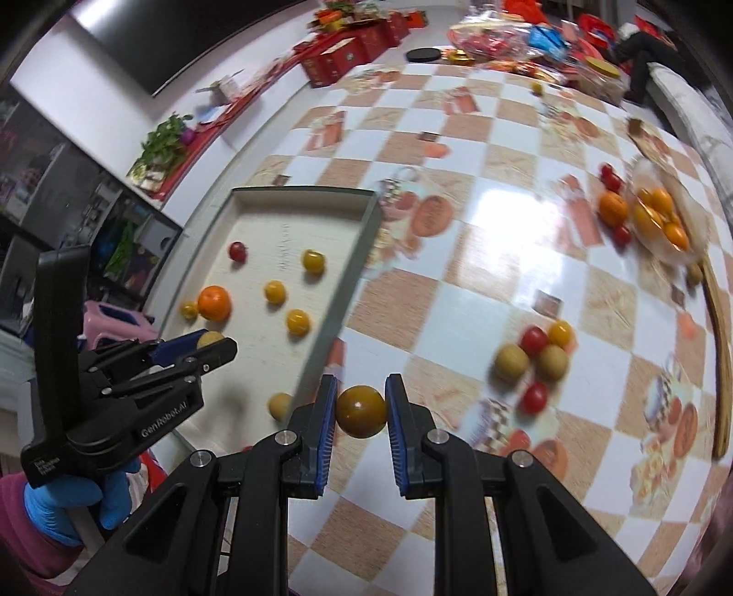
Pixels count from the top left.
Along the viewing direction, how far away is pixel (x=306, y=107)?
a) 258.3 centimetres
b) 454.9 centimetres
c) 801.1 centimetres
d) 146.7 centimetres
d
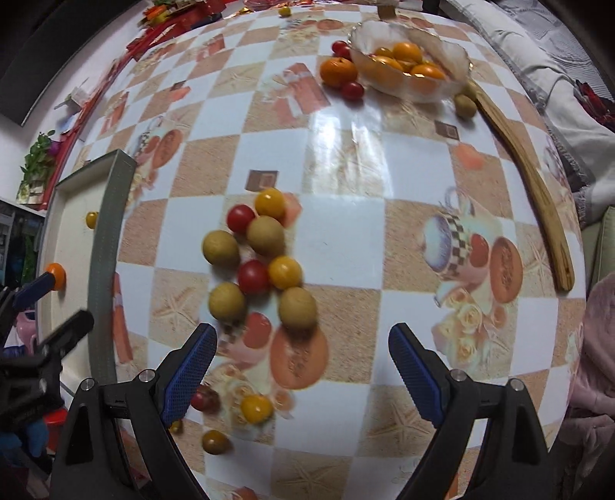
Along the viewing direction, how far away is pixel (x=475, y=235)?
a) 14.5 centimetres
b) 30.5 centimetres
a
